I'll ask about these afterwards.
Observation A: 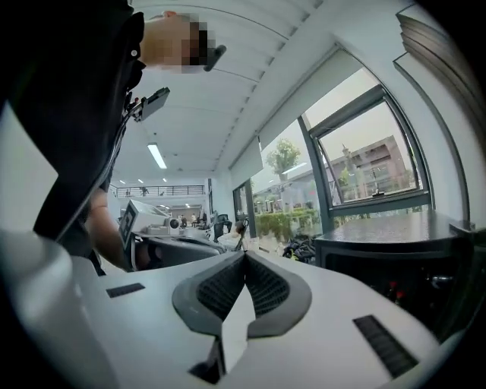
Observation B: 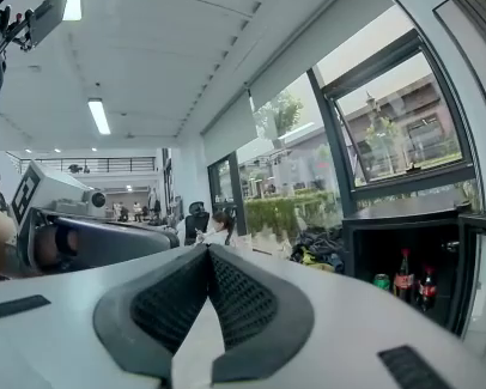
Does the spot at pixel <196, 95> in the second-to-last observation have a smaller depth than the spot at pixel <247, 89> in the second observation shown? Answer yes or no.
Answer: yes
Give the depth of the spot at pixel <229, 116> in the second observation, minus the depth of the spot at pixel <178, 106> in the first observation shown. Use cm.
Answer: 111cm
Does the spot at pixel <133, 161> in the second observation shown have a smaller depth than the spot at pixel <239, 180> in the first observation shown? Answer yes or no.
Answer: no
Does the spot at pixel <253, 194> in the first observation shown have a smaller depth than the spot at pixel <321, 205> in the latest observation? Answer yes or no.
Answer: no
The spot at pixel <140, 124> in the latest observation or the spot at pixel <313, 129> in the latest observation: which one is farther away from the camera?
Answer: the spot at pixel <140, 124> in the latest observation
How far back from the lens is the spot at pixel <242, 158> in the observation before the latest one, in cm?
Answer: 249cm
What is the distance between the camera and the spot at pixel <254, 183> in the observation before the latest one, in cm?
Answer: 229cm
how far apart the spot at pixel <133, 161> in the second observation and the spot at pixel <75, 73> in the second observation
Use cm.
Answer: 278cm
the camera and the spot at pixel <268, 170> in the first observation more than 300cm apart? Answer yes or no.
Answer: no
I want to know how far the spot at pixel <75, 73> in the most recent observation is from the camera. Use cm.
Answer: 119cm
